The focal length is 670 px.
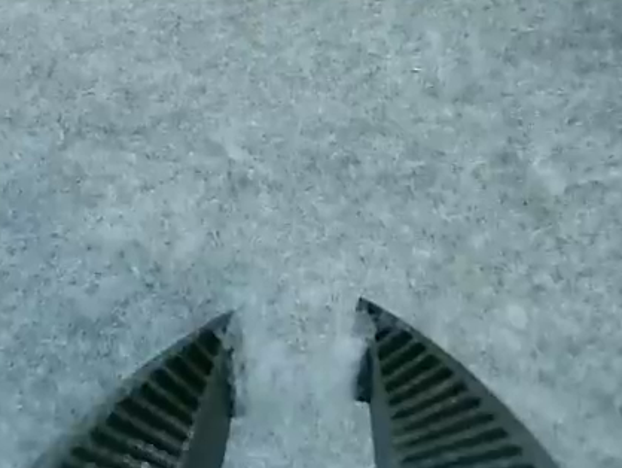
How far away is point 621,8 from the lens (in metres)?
0.23

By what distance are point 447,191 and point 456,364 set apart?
0.10 metres

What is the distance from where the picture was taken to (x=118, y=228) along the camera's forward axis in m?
0.21

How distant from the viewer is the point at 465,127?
213 millimetres

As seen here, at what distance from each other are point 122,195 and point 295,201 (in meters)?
0.06

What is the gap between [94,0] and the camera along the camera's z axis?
25.4 centimetres

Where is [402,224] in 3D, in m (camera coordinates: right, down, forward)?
(0.027, -0.003, 0.200)

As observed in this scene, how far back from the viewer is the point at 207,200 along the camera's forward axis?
0.687 ft

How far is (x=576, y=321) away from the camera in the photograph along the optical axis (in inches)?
7.18

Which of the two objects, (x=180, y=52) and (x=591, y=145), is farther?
(x=180, y=52)

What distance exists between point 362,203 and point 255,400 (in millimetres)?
66

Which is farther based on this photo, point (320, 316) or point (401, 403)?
point (320, 316)

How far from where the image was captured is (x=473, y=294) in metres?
0.19

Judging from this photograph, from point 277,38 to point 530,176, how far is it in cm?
9.9

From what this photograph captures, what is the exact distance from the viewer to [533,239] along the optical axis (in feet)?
0.64

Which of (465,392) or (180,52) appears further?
(180,52)

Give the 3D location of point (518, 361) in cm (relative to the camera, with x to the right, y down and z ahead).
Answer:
(5.4, 3.3, 17.9)
